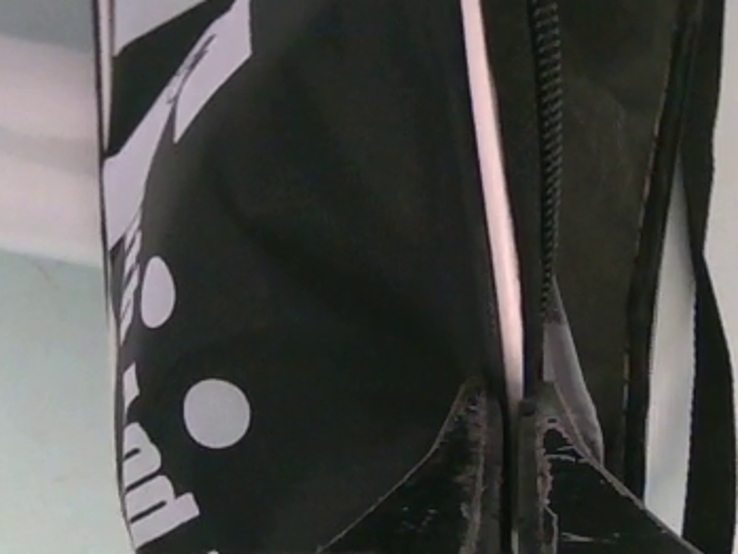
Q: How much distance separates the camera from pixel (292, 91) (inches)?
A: 7 in
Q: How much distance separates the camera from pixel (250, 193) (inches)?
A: 7 in
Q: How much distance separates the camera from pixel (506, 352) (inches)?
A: 5 in
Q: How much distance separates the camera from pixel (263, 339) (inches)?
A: 7 in
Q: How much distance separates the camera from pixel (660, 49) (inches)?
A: 12 in
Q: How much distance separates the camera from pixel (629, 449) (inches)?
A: 12 in
